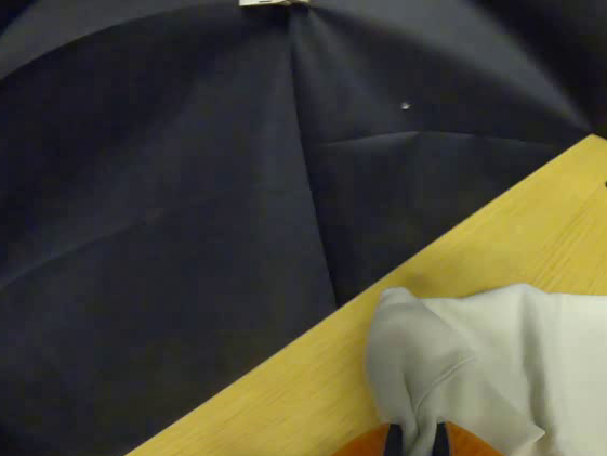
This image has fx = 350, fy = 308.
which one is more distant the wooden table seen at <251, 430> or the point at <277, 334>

point at <277, 334>

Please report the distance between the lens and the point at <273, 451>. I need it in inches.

5.6

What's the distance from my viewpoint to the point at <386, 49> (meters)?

0.447

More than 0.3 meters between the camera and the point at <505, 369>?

No.

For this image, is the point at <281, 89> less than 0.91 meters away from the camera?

Yes.

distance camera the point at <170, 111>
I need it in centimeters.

43.3

